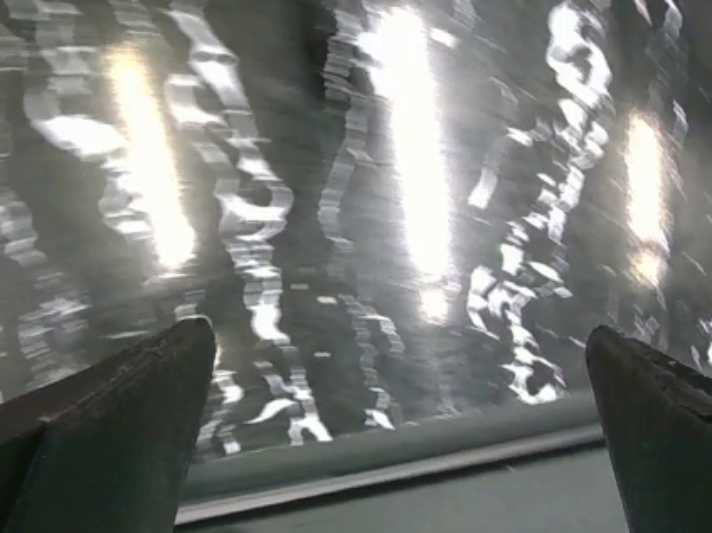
(1) Tell me how far into the scene the spot at x=123, y=100 sits, measured from the camera.
Solution: 10.9 in
(2) depth from camera for the spot at x=297, y=358
Solution: 13.0 in
(3) please estimate depth for the spot at x=657, y=145
Solution: 12.1 in
(4) Distance of the spot at x=389, y=301 from the lens?
Solution: 12.8 in
